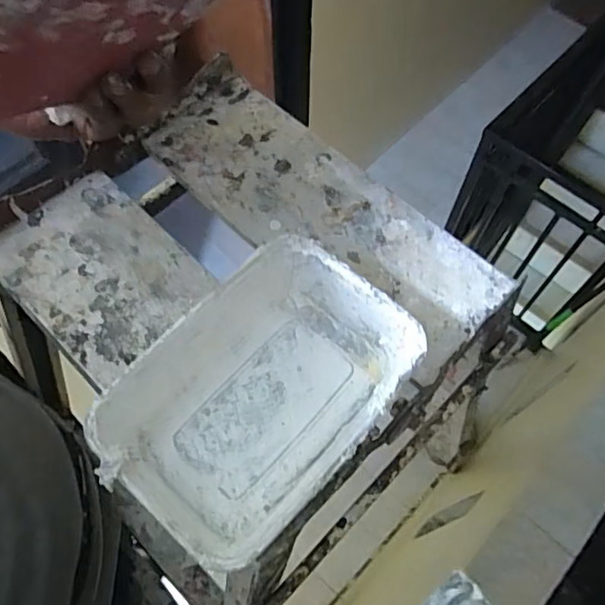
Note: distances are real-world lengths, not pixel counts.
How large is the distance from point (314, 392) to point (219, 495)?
8.2 cm

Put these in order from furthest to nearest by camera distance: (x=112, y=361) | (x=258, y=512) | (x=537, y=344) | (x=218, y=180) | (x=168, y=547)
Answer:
(x=537, y=344) > (x=168, y=547) > (x=218, y=180) > (x=112, y=361) > (x=258, y=512)

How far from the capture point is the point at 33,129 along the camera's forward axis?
0.38 meters

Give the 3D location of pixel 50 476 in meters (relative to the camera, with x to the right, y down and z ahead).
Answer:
(-0.165, 0.114, 0.375)

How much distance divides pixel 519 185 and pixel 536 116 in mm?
286

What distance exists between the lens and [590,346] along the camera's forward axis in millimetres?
2532

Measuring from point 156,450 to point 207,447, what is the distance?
0.03 meters

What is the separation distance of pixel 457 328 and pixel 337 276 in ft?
0.30

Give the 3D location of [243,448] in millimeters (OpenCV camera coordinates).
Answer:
(-35, 86, 338)

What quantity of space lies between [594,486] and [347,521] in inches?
33.11

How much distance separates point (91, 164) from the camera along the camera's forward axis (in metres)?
0.42

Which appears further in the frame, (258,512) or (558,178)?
(558,178)

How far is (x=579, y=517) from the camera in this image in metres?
1.03

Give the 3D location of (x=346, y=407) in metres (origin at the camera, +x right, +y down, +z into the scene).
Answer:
(0.027, 0.064, 0.349)

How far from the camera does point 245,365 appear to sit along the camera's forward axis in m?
0.36

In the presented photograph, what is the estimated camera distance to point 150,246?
1.326ft

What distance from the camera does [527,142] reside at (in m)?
2.28

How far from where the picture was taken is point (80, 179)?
428 mm

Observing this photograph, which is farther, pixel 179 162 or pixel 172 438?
pixel 179 162

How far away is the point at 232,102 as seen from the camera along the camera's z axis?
0.47 metres

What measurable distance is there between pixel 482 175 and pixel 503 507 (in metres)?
1.40

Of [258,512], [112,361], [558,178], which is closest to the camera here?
[258,512]

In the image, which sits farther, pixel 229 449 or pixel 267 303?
pixel 267 303
